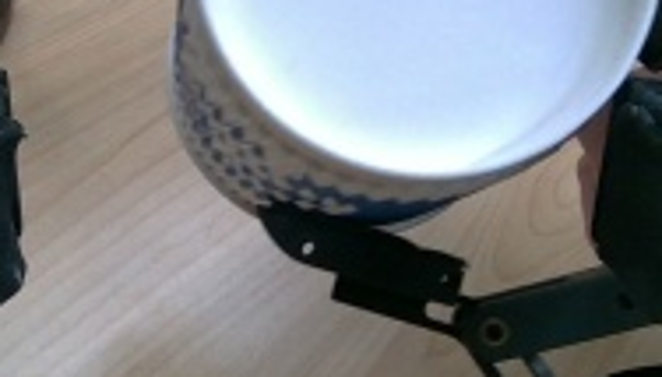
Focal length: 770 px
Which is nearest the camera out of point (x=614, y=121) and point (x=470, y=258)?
point (x=614, y=121)
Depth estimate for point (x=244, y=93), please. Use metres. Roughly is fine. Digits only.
0.10
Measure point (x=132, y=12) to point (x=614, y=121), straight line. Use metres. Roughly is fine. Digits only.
0.26
